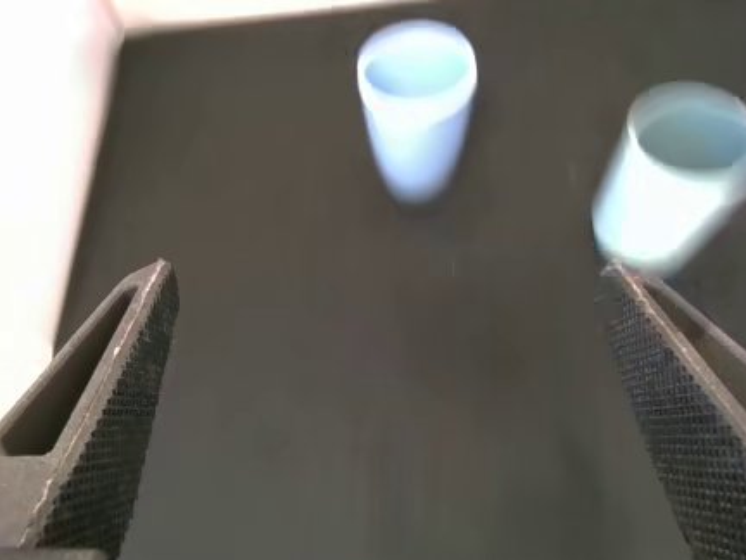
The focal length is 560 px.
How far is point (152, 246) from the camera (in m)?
0.465
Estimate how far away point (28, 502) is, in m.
0.071
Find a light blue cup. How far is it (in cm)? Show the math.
Position in the image: (417, 59)
Edges: (365, 112), (468, 112)
Apparent size = 468 - 365 = 103 px
Real size ≈ 7.0 cm
Depth = focal length * real size / apparent size = 560 * 7.0 / 103 = 38.1 cm
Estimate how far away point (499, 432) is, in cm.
35.2
